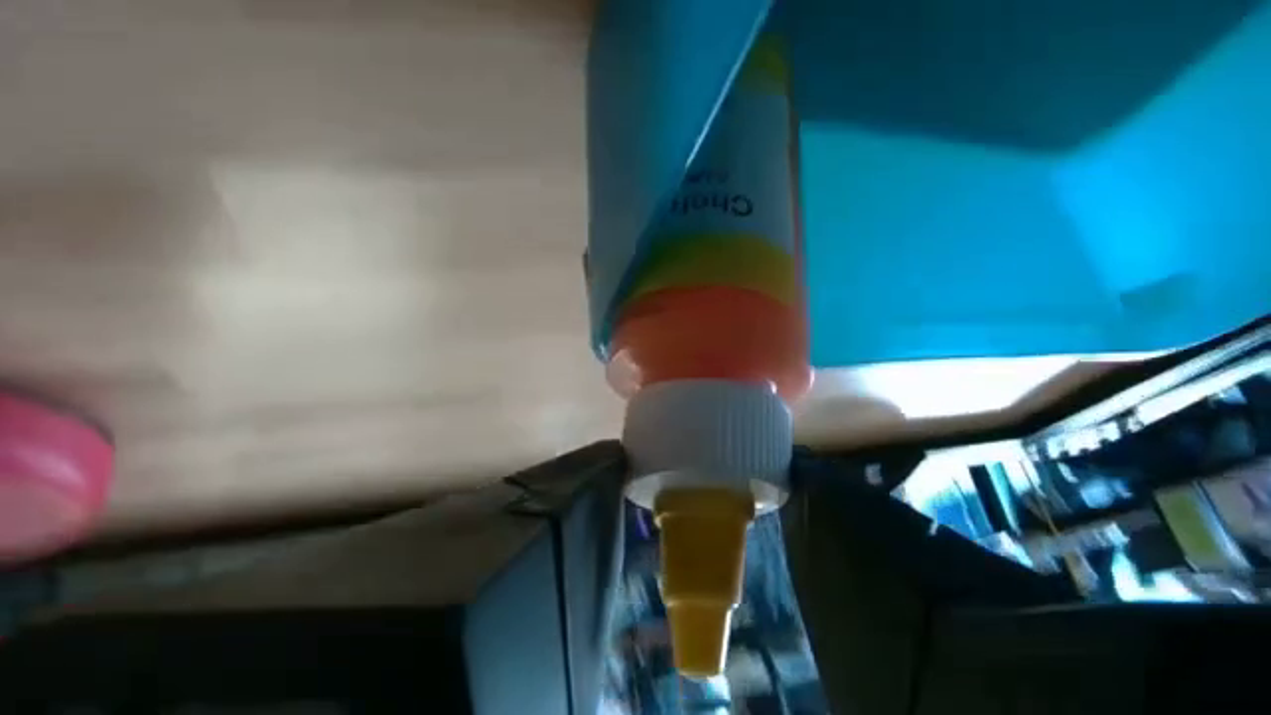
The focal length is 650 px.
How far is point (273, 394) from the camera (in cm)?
25.1
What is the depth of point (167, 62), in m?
0.121
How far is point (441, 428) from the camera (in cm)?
31.4
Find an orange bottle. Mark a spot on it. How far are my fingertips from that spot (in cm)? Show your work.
Where the fingertips would meet: pixel (710, 469), depth ≈ 10.9 cm
Orange bottle: pixel (707, 344), depth ≈ 9.8 cm
Forward = object depth − fingertip depth = 9.8 − 10.9 = -1.1 cm
Right of the fingertips ≈ -0.1 cm
Down from the fingertips ≈ -2.1 cm
Distance = √(forward² + right² + down²) = √((-1.1)² + (-0.1)² + (-2.1)²) = 2.4 cm
